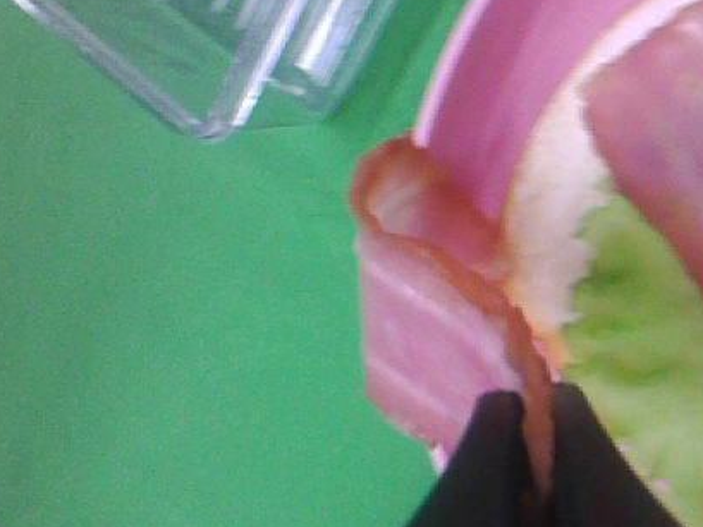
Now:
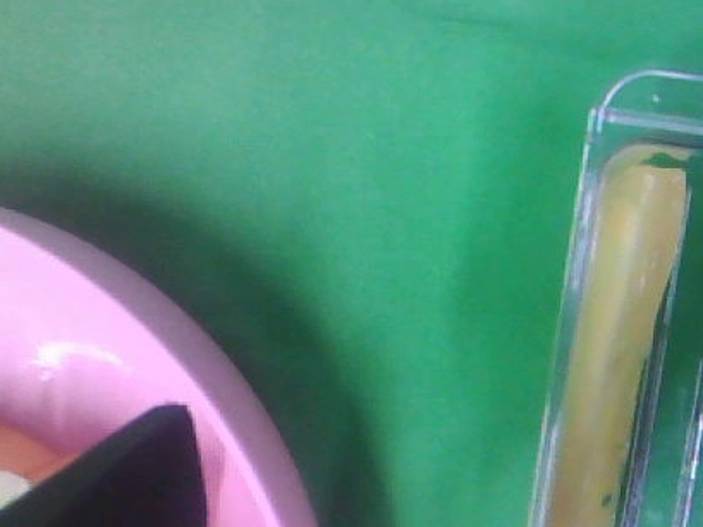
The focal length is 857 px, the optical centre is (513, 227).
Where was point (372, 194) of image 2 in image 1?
out of view
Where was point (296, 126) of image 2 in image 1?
out of view
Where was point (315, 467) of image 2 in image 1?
out of view
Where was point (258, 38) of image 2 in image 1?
out of view
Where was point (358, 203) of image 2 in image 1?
out of view
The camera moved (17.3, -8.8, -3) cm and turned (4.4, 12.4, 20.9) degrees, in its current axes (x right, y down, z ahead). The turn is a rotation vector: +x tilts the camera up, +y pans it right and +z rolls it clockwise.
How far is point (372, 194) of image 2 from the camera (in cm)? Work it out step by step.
Same point in image 1: out of view, so can't triangulate
Estimated depth ~ 20.4 cm
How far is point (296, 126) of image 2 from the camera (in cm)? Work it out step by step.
Same point in image 1: out of view, so can't triangulate
Estimated depth ~ 20.6 cm
